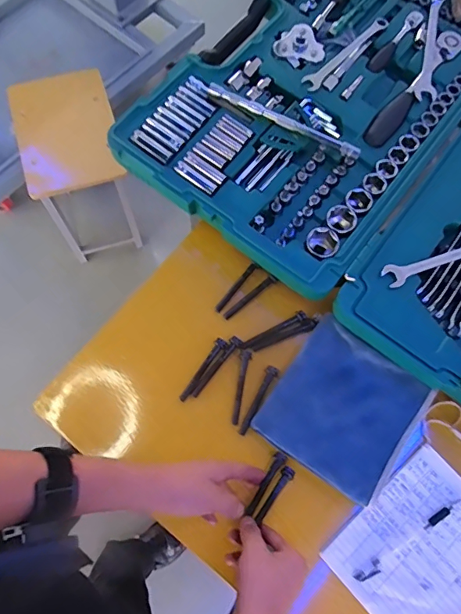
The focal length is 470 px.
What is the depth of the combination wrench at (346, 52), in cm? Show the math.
Edges: (307, 89), (388, 25)
True size across the view: about 15.3 cm
Apparent size = sqrt((388 - 307)^2 + (89 - 25)^2) = 103 px
Depth = focal length * true size / apparent size = 470 * 15.3 / 103 = 69.8 cm
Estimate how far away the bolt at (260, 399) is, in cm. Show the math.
Edges: (274, 367), (241, 435)
True size across the view: about 9.6 cm
Apparent size = sqrt((274 - 241)^2 + (435 - 367)^2) = 76 px
Depth = focal length * true size / apparent size = 470 * 9.6 / 76 = 59.4 cm
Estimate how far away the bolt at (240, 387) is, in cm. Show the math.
Edges: (246, 349), (236, 425)
True size across the view: about 9.9 cm
Apparent size = sqrt((246 - 236)^2 + (425 - 349)^2) = 77 px
Depth = focal length * true size / apparent size = 470 * 9.9 / 77 = 60.4 cm
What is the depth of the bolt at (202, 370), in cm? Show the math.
Edges: (223, 339), (182, 402)
True size across the view: about 9.7 cm
Apparent size = sqrt((223 - 182)^2 + (402 - 339)^2) = 75 px
Depth = focal length * true size / apparent size = 470 * 9.7 / 75 = 60.8 cm
